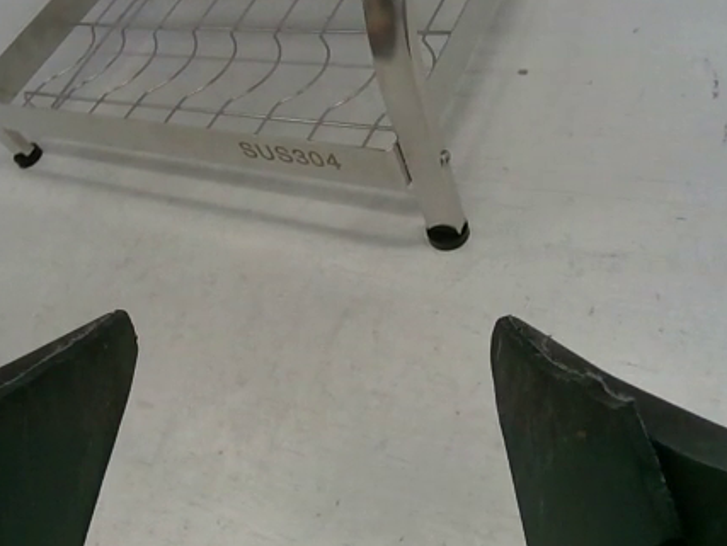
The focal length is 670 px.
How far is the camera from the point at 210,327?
15.48 inches

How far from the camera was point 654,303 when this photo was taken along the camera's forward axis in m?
0.320

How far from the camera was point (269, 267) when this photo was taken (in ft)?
1.328

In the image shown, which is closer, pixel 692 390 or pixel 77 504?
pixel 77 504

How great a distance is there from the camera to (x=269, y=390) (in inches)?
14.07

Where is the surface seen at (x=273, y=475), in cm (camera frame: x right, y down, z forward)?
(-4.5, 10.0, 32.9)

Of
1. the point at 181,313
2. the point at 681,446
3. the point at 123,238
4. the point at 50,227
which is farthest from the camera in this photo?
the point at 50,227

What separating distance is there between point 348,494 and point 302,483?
0.080ft

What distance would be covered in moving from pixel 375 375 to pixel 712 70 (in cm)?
26.2

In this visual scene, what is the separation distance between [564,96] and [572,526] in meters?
0.353

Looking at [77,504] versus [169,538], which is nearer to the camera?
[77,504]

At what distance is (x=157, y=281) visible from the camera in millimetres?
427

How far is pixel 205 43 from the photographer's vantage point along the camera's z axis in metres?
0.563

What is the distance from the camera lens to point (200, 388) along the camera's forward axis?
370mm

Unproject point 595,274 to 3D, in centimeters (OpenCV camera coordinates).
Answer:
(11.6, 0.1, 33.8)

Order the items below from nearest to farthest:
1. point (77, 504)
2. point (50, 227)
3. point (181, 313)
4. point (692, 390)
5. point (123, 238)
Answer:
point (77, 504) → point (692, 390) → point (181, 313) → point (123, 238) → point (50, 227)

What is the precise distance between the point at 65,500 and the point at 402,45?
216mm

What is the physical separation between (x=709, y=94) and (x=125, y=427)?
379 millimetres

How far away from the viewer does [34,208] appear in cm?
51.1

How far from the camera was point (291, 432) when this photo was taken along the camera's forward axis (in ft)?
1.114

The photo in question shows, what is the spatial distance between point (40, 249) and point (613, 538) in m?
0.480

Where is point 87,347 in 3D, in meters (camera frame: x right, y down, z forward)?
(-0.051, 0.014, 0.121)

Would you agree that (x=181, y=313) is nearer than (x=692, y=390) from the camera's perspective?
No
